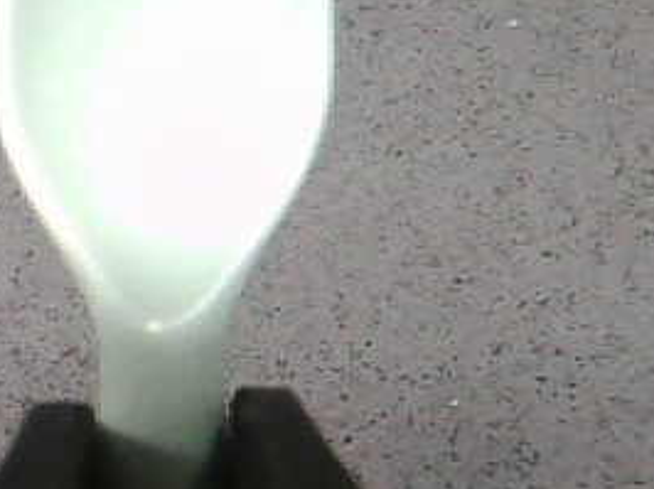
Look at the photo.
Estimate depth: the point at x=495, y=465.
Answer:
16 inches.
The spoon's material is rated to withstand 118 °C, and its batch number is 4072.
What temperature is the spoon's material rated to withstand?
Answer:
The spoon's material is rated to withstand 118 °C.
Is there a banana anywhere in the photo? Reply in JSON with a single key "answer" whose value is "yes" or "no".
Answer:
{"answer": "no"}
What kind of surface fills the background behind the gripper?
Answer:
The background is a flat, greyish surface with a stone-like look.
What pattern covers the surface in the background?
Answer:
Small dark speckles
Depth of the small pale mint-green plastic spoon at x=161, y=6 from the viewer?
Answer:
6 inches.
